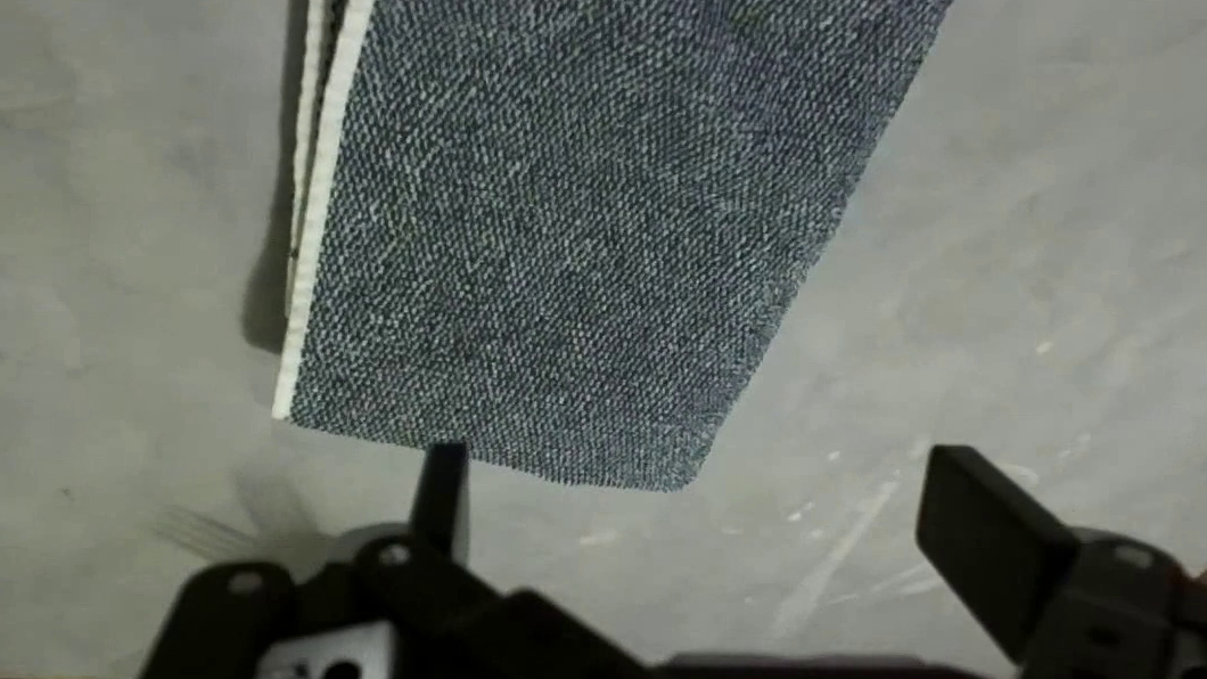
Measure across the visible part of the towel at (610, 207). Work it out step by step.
Physical span ≈ 22.5 cm
Edges: (308, 172), (833, 233)
Span in pixels = √((833 - 308)² + (233 - 172)²) = 529 px
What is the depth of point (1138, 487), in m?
0.587
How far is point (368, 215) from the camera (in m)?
0.325
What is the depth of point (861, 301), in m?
0.425
